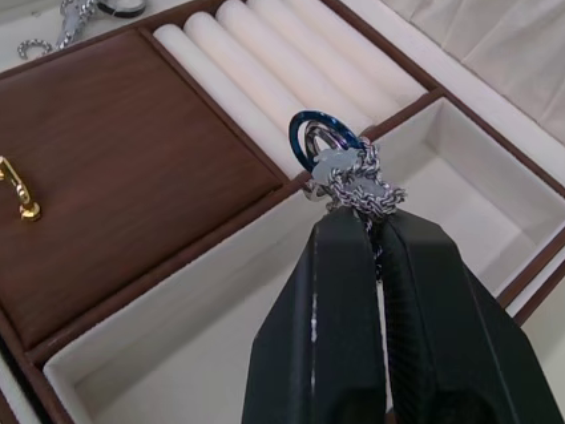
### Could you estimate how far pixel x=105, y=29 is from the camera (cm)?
Around 23cm.

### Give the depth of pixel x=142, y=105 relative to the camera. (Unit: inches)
Roughly 7in from the viewpoint.

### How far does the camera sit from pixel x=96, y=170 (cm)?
Depth: 16cm.

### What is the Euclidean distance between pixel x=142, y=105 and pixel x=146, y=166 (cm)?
The distance is about 3cm.

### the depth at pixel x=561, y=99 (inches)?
It's 8in away.

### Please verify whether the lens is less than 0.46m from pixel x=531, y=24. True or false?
true

